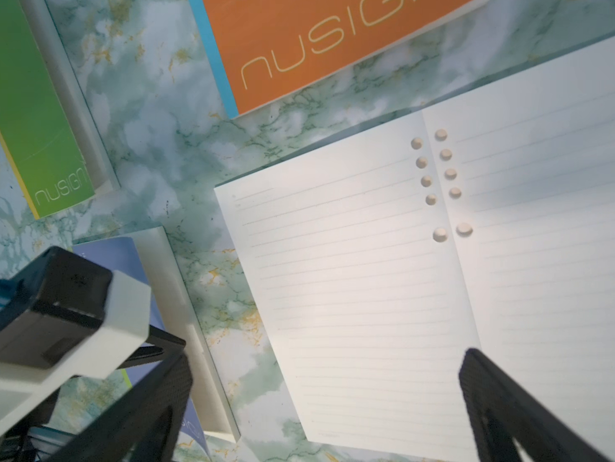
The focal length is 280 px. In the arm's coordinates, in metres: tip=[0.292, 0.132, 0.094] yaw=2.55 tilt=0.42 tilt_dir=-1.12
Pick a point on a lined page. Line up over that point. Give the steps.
Lined page: pixel (356, 285)
Where the gripper would land: (364, 260)
Gap right in the picture ≈ -0.004 m
Gap up in the picture ≈ -0.016 m
Picture right, in the arm's axes = (cos(yaw), sin(yaw)) = (cos(2.55), sin(2.55)) = (-0.830, 0.558)
Picture up, in the arm's axes = (-sin(yaw), cos(yaw)) = (-0.558, -0.830)
Move = gap right × picture right + gap up × picture up = -0.004 × (-0.830, 0.558) + (-0.016) × (-0.558, -0.830) = (0.012, 0.011) m
Target = tip + move = (0.292, 0.132) + (0.012, 0.011) = (0.304, 0.143) m
Distance to move = √(0.012² + 0.011²) = 0.016 m
Lined up before the move (within 0.02 m)? 0.016 < 0.02, so yes
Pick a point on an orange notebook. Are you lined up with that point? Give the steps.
Orange notebook: pixel (292, 19)
Where the gripper would land: (364, 260)
Gap right in the picture ≈ -0.045 m
Gap up in the picture ≈ 0.125 m
Picture right, in the arm's axes = (cos(yaw), sin(yaw)) = (cos(2.55), sin(2.55)) = (-0.830, 0.558)
Picture up, in the arm's axes = (-sin(yaw), cos(yaw)) = (-0.558, -0.830)
Move = gap right × picture right + gap up × picture up = -0.045 × (-0.830, 0.558) + 0.125 × (-0.558, -0.830) = (-0.032, -0.129) m
Target = tip + move = (0.292, 0.132) + (-0.032, -0.129) = (0.260, 0.003) m
Distance to move = √((-0.032)² + (-0.129)²) = 0.133 m
Lined up (within 0.02 m)? 0.133 ≥ 0.02, so no
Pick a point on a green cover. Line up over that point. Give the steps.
Green cover: pixel (24, 75)
Where the gripper would land: (364, 260)
Gap right in the picture ≈ -0.295 m
Gap up in the picture ≈ 0.113 m
Picture right, in the arm's axes = (cos(yaw), sin(yaw)) = (cos(2.55), sin(2.55)) = (-0.830, 0.558)
Picture up, in the arm's axes = (-sin(yaw), cos(yaw)) = (-0.558, -0.830)
Move = gap right × picture right + gap up × picture up = -0.295 × (-0.830, 0.558) + 0.113 × (-0.558, -0.830) = (0.182, -0.258) m
Target = tip + move = (0.292, 0.132) + (0.182, -0.258) = (0.474, -0.126) m
Distance to move = √(0.182² + (-0.258)²) = 0.316 m
Lined up before the move (within 0.02 m)? 0.316 ≥ 0.02, so no
